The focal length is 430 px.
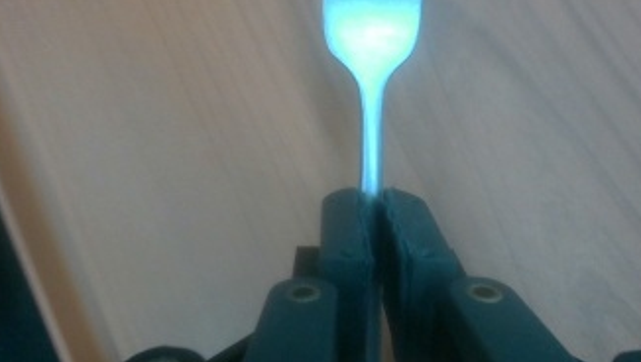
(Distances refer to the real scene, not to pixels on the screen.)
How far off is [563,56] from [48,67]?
17.5 centimetres

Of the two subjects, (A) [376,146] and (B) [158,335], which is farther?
(B) [158,335]

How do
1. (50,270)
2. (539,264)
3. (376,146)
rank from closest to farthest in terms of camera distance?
(376,146) < (539,264) < (50,270)

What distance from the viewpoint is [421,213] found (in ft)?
0.290

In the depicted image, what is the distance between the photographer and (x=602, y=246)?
12.4cm

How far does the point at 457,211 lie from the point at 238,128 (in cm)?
7.5

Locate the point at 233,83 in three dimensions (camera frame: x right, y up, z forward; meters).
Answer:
(-0.029, 0.033, 0.145)

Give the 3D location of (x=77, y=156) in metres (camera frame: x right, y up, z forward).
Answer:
(-0.085, 0.009, 0.152)

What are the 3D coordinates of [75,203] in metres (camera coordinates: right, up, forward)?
(-0.085, -0.008, 0.151)

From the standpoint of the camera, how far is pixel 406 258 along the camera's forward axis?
0.250ft

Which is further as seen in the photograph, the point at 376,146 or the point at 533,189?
the point at 533,189

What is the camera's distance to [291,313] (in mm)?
64

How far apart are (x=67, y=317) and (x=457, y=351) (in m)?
0.135

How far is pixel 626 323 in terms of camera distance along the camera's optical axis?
0.397 feet

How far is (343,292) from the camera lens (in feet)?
0.247

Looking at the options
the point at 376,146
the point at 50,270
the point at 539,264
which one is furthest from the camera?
the point at 50,270

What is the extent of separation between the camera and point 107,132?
0.151m

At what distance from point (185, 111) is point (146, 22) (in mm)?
35

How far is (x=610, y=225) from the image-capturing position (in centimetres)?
12.4

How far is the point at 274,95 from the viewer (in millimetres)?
143

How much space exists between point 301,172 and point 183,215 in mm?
42

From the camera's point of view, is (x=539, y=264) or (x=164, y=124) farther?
(x=164, y=124)

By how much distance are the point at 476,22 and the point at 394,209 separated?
79 millimetres
